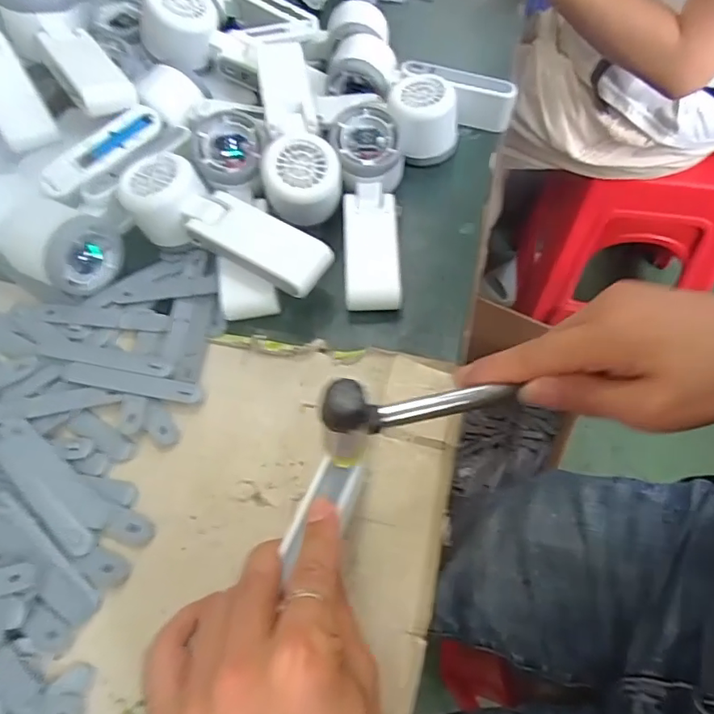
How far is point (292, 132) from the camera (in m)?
0.409
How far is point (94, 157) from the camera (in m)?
0.405
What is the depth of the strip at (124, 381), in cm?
36.5
